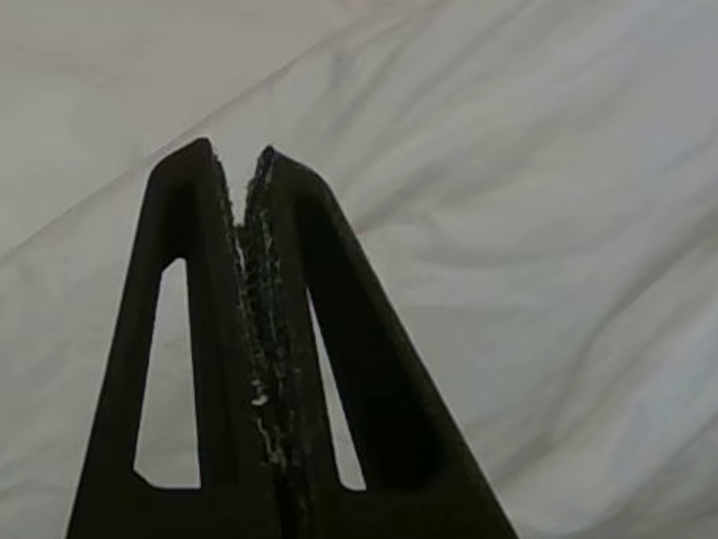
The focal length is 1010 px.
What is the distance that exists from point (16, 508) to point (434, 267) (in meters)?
0.13

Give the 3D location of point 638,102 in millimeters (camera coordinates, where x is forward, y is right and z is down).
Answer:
(288, 72, -45)

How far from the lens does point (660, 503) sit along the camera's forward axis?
333 mm

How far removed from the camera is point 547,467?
11.99 inches

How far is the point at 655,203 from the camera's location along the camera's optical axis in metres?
0.29

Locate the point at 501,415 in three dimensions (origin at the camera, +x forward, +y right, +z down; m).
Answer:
(0.277, 0.035, 0.037)

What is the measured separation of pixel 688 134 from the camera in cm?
29.0

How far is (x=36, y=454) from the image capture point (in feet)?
0.86

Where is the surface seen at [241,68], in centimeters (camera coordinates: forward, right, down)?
(44.0, -5.2, -8.8)

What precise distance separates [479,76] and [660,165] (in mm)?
53

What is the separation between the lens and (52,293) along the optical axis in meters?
0.26

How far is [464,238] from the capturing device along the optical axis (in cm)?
27.3

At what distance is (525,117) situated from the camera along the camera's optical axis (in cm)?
27.9

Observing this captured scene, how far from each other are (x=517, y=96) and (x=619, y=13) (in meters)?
0.04

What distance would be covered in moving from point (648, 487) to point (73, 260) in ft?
0.59

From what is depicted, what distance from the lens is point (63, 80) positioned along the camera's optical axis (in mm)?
418

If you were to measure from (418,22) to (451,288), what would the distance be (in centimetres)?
7.3
